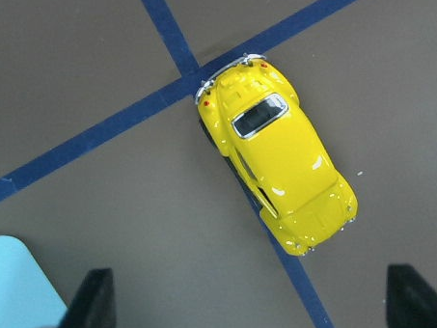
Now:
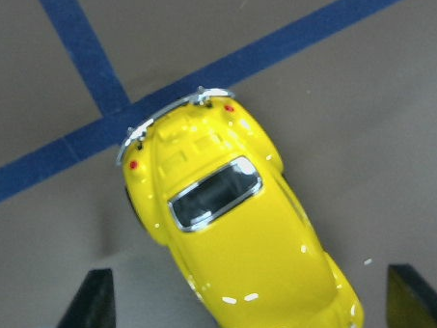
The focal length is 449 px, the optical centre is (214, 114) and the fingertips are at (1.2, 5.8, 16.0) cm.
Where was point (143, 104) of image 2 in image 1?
[207, 67]
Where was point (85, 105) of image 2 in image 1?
[171, 69]
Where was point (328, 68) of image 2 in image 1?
[325, 39]
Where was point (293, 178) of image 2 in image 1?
[306, 112]
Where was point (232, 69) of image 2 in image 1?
[263, 42]
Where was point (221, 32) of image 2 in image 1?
[255, 18]
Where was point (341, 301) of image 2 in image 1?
[343, 194]
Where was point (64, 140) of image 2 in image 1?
[158, 92]
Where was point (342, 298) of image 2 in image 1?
[344, 192]
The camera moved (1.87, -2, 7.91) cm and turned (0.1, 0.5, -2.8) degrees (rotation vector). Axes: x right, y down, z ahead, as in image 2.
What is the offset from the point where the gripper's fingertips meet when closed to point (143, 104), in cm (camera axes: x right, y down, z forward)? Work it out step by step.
Match in image 1: (207, 67)
Lens distortion: small
With the camera's turn undone = (207, 67) rotated by (-0.1, -0.5, 2.8) degrees = (205, 67)
Parallax in x = 205 − 143 = 62 px
Pixels from centre = 205 − 214 = -9 px
Depth = (focal length × move right − pixels from centre × move ahead) ÷ parallax = (449 × 1.87 − (-9) × 7.91) ÷ 62 = (839.63 − (-71.19)) ÷ 62 = 910.82 ÷ 62 = 14.7 cm
Right of the camera = (x − centre x) × depth ÷ focal length = (143 − 214) × 14.7 ÷ 449 = -2.3 cm
Down from the camera = (y − centre y) × depth ÷ focal length = (104 − 114) × 14.7 ÷ 449 = -0.3 cm
Offset = (right, down, depth) − fingertips = (-2.3, -0.3, 14.7) − (1.2, 5.8, 16.0) = (-3.5, -6.1, -1.3) cm
If I closed now, would that point be between the fingertips? no
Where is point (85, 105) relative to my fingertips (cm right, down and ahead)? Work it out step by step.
Match in image 1: (171, 69)
Lens distortion: small
With the camera's turn undone = (171, 69) rotated by (-0.1, -0.5, 2.8) degrees = (169, 68)
Parallax in x = 169 − 85 = 84 px
Pixels from centre = 169 − 214 = -45 px
Depth = (focal length × move right − pixels from centre × move ahead) ÷ parallax = (449 × 1.87 − (-45) × 7.91) ÷ 84 = (839.63 − (-355.95)) ÷ 84 = 1195.58 ÷ 84 = 14.2 cm
Right of the camera = (x − centre x) × depth ÷ focal length = (85 − 214) × 14.2 ÷ 449 = -4.1 cm
Down from the camera = (y − centre y) × depth ÷ focal length = (105 − 114) × 14.2 ÷ 449 = -0.3 cm
Offset = (right, down, depth) − fingertips = (-4.1, -0.3, 14.2) − (1.2, 5.8, 16.0) = (-5.3, -6.1, -1.8) cm
If I closed now, would that point be between the fingertips? no
